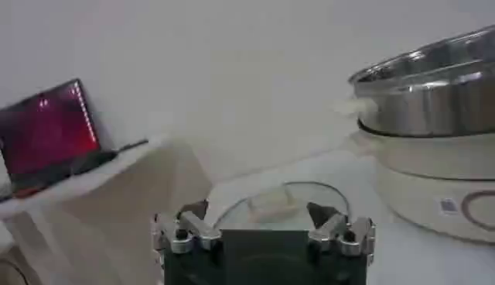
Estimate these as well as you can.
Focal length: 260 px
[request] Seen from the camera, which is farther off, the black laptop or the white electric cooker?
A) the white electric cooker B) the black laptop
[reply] B)
